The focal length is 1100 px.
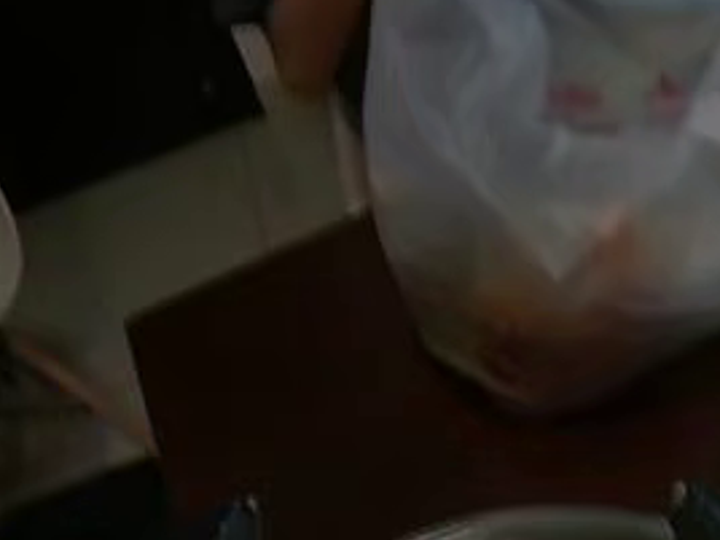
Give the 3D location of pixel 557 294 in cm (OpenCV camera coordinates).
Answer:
(7.2, 0.9, 39.9)

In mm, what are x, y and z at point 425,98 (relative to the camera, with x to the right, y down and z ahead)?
(25, -63, 421)

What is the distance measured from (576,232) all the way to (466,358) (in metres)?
0.07

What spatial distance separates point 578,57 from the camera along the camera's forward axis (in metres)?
0.48

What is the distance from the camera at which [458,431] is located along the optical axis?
45.0cm

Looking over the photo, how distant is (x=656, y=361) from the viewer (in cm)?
42.9

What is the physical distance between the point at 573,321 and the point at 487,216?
50 millimetres

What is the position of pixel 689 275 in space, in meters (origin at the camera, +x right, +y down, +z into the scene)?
(0.122, 0.002, 0.409)

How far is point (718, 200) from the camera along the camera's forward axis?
41.2 centimetres

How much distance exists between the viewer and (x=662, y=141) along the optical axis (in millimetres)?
427

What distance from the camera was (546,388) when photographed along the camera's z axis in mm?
425

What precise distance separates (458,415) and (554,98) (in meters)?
0.14

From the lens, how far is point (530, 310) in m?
0.41

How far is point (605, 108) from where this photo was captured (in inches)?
18.60

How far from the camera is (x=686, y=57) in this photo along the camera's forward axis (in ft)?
1.51
